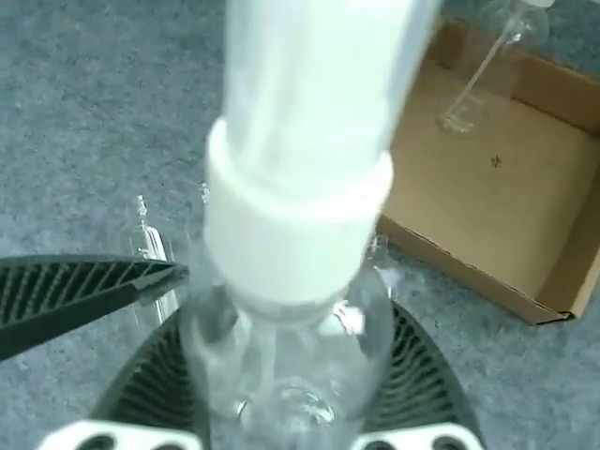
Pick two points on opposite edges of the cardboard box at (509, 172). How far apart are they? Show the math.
Physical size ≈ 16.0 cm
Opposite edges: (464, 282), (555, 64)
Size in pixels = √((555 - 464)² + (282 - 64)²) = 236 px
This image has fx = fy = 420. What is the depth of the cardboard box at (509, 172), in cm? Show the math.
Distance from the camera = focal length × physical size / size in pixels = 420 × 16.0 / 236 = 28.5 cm
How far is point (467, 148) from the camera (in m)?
0.30
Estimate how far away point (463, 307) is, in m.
0.27
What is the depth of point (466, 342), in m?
0.26
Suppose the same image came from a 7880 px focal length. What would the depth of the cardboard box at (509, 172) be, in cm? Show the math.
Distance from the camera = focal length × physical size / size in pixels = 7880 × 16.0 / 236 = 534.2 cm
